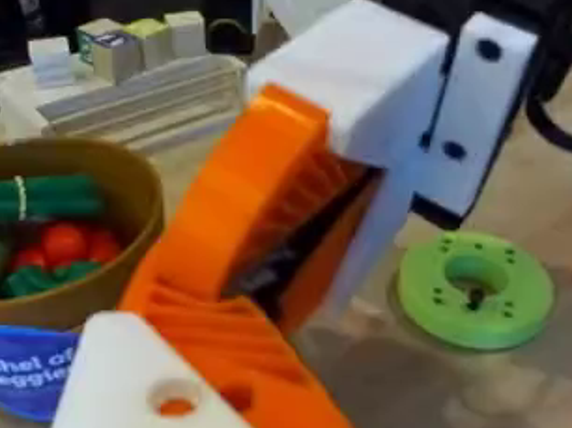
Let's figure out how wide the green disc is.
8.7 cm
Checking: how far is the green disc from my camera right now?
42.1 cm
